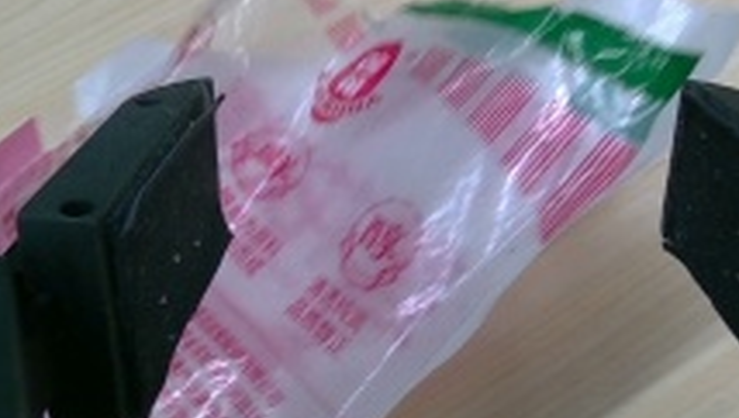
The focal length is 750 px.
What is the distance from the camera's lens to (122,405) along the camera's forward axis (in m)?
0.080

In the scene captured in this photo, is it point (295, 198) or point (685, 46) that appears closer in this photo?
point (685, 46)

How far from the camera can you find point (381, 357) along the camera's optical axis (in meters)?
0.141

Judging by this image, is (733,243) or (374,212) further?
(374,212)

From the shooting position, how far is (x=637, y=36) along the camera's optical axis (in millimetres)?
152

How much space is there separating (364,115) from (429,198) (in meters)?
0.034

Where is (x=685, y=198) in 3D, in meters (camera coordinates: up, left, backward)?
(0.002, -0.046, -0.108)

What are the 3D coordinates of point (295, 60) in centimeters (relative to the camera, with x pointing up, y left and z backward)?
(3.9, 1.9, -19.2)

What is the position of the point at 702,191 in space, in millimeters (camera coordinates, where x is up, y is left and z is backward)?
(2, -45, -100)

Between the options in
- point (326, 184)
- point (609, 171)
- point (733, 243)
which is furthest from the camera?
point (326, 184)

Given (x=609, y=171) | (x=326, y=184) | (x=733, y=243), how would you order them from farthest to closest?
1. (x=326, y=184)
2. (x=609, y=171)
3. (x=733, y=243)

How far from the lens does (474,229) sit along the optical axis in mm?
145

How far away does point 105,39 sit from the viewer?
258 millimetres

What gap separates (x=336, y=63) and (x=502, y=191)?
6.8 cm

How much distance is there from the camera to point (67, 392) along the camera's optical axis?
3.15 inches

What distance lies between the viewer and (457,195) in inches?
5.87

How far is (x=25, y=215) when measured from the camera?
75 millimetres

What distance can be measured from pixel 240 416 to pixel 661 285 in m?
0.097

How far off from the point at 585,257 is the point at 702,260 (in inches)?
3.04

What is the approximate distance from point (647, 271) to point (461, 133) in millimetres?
57

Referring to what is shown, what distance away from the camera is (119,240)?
7.5 cm

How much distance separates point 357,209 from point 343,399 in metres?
0.040

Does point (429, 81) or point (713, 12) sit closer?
point (713, 12)
